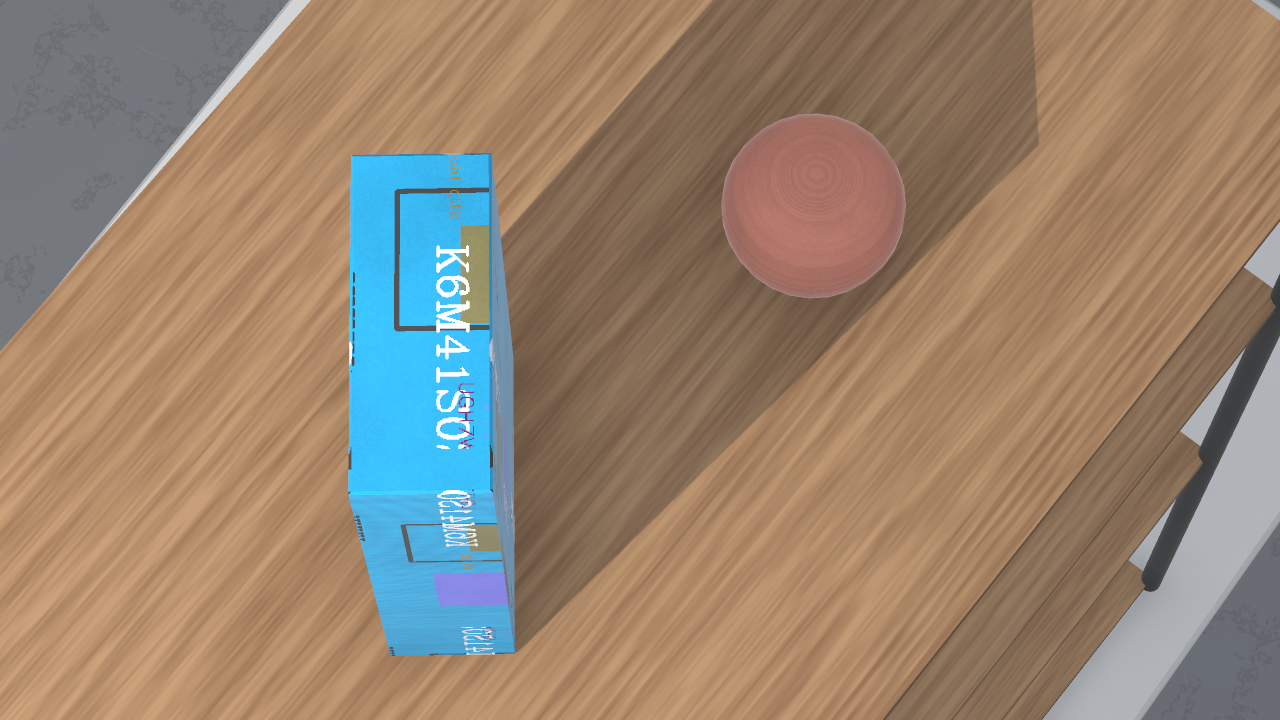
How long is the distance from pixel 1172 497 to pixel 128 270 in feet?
1.834

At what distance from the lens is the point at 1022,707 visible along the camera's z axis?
1844 mm

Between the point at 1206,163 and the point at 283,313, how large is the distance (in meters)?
0.295

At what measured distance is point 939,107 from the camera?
1.279m

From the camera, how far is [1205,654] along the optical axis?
2692mm

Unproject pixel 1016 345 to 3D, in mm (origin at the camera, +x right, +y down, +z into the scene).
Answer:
(117, -5, 1255)

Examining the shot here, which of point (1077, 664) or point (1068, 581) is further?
point (1077, 664)

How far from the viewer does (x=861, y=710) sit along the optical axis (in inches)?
48.00

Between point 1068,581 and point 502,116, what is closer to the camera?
point 502,116

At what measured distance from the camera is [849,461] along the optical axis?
1.243 meters

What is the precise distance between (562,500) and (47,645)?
0.536ft

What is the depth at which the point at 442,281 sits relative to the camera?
1.070 m

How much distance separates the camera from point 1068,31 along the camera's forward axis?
1.287 m

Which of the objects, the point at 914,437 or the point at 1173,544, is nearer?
the point at 914,437

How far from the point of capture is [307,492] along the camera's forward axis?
4.070ft

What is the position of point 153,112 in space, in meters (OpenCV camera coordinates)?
(-0.340, -0.173, 2.812)

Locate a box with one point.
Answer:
(432, 402)

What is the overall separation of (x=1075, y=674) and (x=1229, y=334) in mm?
409
